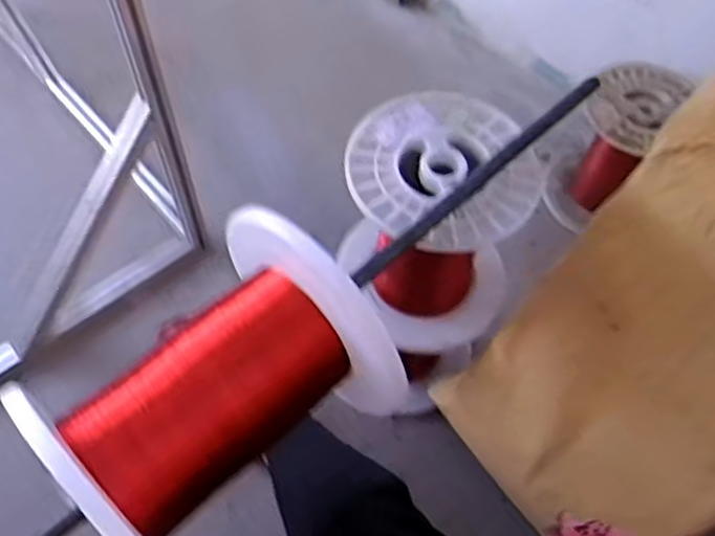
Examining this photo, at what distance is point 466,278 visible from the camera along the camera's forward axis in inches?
32.75

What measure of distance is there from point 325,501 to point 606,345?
1.131 ft

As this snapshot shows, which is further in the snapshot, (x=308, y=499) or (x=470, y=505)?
(x=470, y=505)

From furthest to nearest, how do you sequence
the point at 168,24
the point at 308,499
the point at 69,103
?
the point at 168,24 > the point at 69,103 > the point at 308,499

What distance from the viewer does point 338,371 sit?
55.2 centimetres

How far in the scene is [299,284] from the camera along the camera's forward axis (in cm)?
54.3

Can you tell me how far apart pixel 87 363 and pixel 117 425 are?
24.71 inches

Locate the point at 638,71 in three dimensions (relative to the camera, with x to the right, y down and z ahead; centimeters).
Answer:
(45.0, -31.4, 108.2)

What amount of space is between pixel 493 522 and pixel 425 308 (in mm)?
369

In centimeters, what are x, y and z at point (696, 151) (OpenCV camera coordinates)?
(32.5, -11.2, 65.0)

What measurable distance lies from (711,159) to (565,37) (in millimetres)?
765

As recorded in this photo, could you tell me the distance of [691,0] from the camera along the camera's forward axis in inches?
42.75

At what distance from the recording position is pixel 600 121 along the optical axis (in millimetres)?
1024

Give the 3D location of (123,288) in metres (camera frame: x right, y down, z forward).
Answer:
(-0.368, 0.032, 1.065)

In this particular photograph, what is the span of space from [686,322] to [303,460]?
1.330ft

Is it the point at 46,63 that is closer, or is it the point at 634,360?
the point at 634,360

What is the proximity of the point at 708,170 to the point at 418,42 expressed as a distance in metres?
0.917

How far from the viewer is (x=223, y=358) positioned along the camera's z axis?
50.2 centimetres

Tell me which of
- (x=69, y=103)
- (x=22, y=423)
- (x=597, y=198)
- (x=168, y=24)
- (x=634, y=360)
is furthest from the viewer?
(x=168, y=24)

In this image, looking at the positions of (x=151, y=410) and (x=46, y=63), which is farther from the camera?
(x=46, y=63)

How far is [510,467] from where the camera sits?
0.832 meters

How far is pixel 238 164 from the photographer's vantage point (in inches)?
78.91

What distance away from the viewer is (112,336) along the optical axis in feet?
3.499
